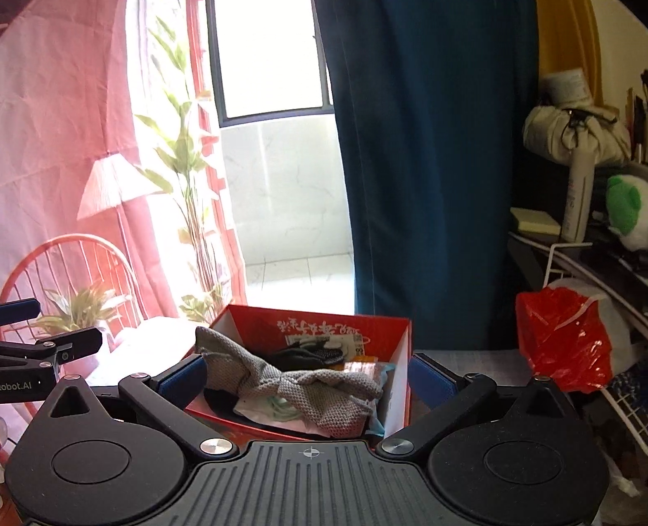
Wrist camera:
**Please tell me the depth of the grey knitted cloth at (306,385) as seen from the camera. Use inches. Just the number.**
14.0

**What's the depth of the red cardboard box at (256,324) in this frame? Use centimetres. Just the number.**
51.2

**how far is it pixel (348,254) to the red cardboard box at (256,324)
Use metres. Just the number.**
1.766

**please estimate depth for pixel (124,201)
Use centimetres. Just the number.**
62.7

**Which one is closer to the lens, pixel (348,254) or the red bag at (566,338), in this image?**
red bag at (566,338)

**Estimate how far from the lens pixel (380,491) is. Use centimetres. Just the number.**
4.3

